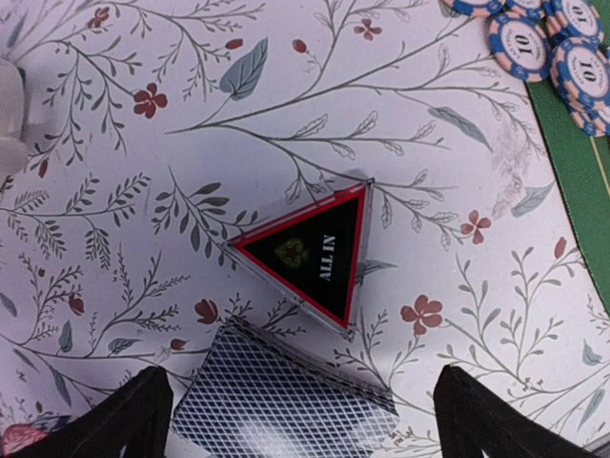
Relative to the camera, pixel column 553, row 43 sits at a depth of 5 inches.
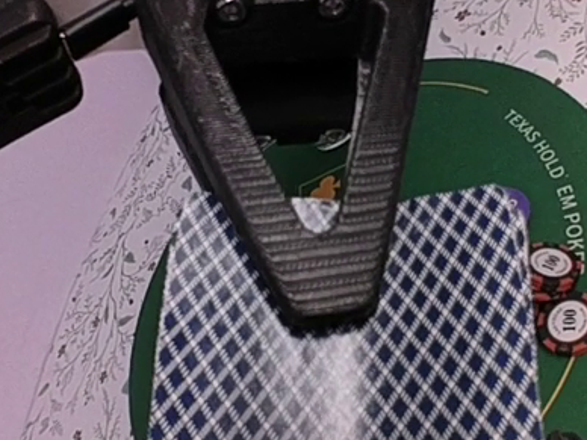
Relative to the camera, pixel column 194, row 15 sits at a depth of 4 inches.
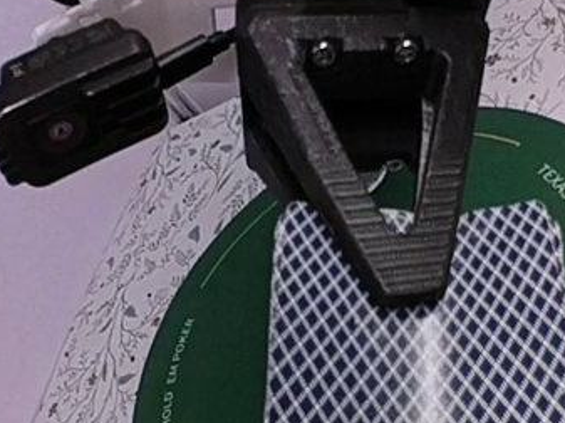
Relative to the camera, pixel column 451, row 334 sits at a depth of 4 inches.
